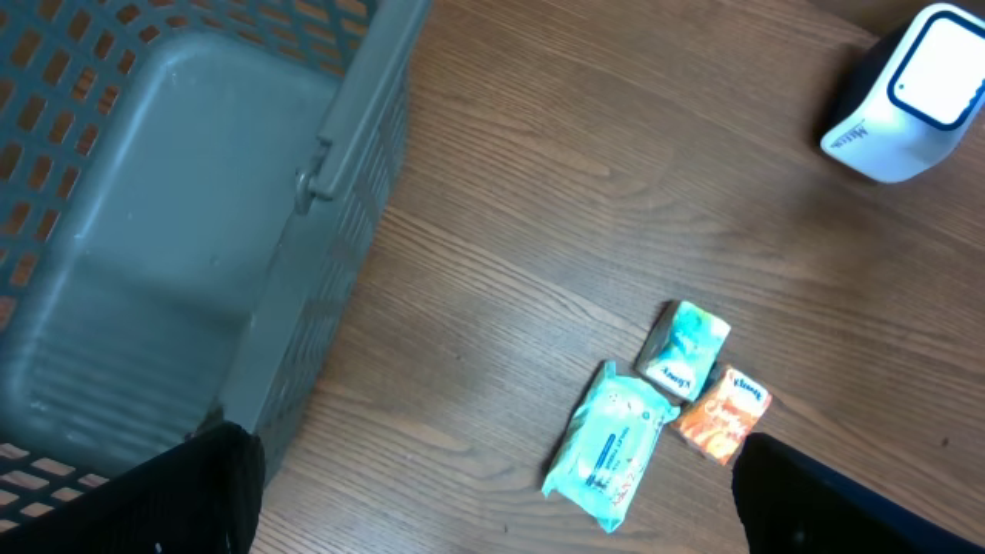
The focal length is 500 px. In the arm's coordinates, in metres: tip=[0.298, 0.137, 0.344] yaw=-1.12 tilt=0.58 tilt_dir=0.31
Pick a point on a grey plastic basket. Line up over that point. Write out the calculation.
Grey plastic basket: at (203, 114)
Spot straight below the gripper: (458, 363)
Offset right in the picture ≈ -0.221 m
Offset up in the picture ≈ 0.209 m
Picture right, in the arm's axes = (cos(yaw), sin(yaw)) = (cos(-1.12), sin(-1.12)) = (0.436, -0.900)
Picture up, in the arm's axes = (-sin(yaw), cos(yaw)) = (0.900, 0.436)
Move = offset right × picture right + offset up × picture up = -0.221 × (0.436, -0.900) + 0.209 × (0.900, 0.436) = (0.092, 0.290) m
Target = tip + move = (0.298, 0.137) + (0.092, 0.290) = (0.390, 0.427) m
Distance to move = √(0.092² + 0.290²) = 0.304 m
Lined up before the move (within 0.02 m)? 0.304 ≥ 0.02, so no
